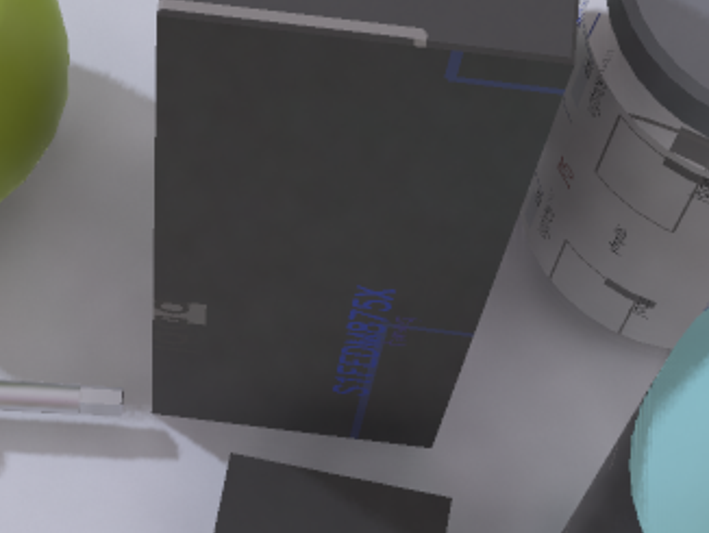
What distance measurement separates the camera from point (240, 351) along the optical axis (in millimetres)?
506

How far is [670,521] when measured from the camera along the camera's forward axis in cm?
40.7

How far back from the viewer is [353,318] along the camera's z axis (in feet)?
1.582

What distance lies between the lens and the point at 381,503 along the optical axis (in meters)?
0.519

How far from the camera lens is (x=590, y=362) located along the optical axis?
0.566m
